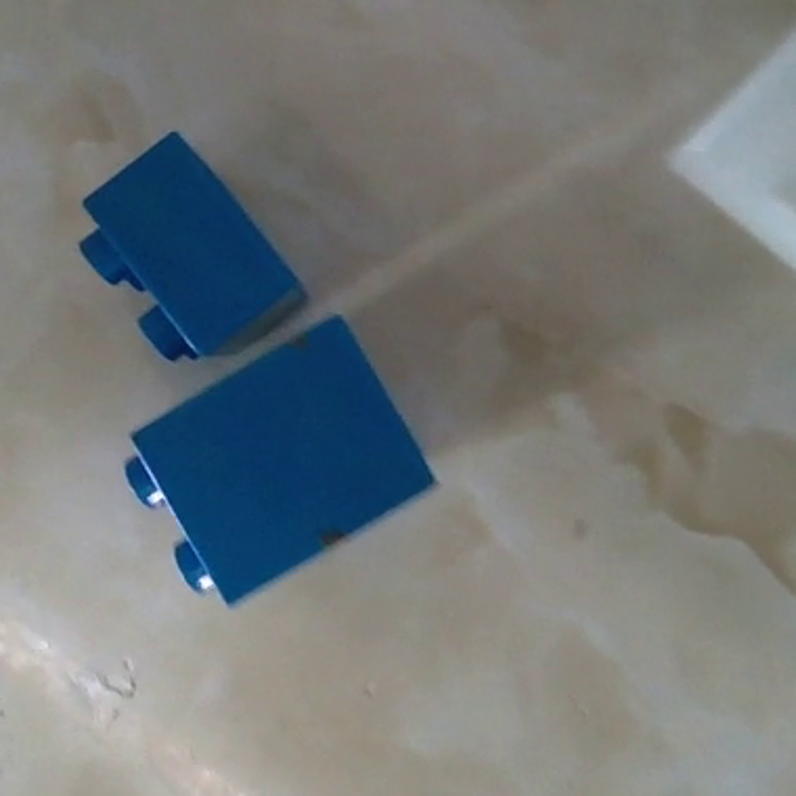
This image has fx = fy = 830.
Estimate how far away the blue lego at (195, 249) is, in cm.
12.7
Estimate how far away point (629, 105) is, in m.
0.17
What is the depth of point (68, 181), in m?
0.16
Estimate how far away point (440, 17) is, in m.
0.16
